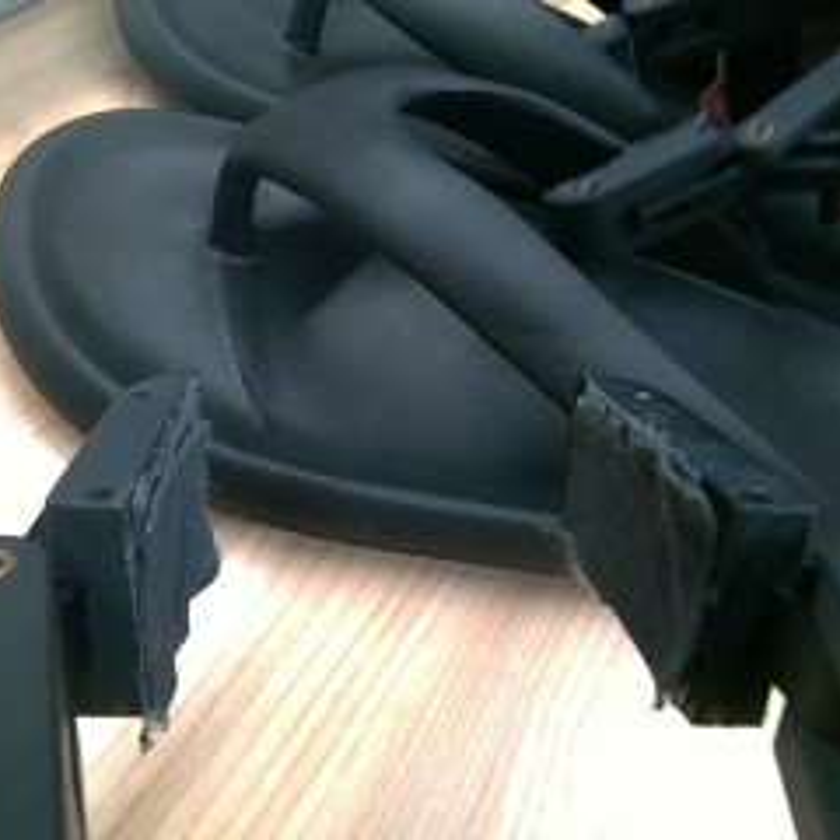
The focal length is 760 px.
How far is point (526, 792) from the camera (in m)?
0.17
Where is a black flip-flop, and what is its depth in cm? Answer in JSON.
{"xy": [278, 253], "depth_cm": 19.0}
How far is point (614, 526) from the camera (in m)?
0.09
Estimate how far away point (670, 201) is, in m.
0.18
